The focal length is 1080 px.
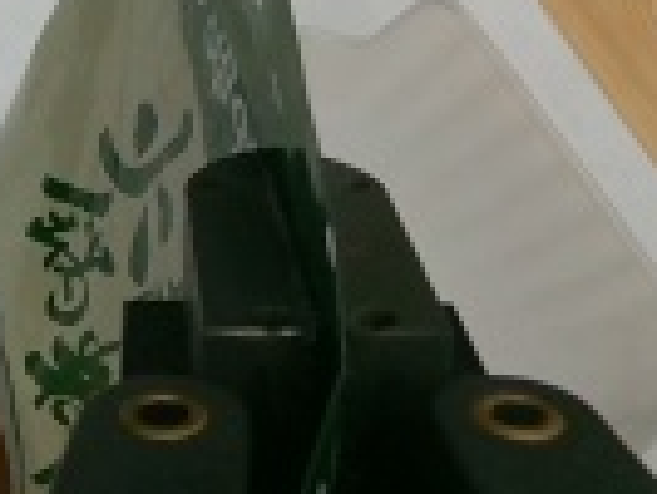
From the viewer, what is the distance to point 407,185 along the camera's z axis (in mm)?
340

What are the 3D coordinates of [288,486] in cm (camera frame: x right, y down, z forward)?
(-0.3, 1.8, 8.5)

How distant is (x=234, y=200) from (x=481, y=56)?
0.20 metres

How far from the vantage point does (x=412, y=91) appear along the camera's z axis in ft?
1.04

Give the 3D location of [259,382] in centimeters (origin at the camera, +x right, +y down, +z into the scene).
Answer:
(-0.6, 1.0, 8.4)

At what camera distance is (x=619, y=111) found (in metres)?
0.46

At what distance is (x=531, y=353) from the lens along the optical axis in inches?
13.34

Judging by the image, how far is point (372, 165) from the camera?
34.5cm

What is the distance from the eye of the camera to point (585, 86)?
0.43 m

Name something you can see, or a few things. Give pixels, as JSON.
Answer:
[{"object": "clear container", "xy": [535, 214]}, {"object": "green pouch", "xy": [111, 175]}]

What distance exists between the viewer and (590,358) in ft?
1.04

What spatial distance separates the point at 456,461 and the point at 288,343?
0.059 feet

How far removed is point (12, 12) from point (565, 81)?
0.21 meters

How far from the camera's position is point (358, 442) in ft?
0.27
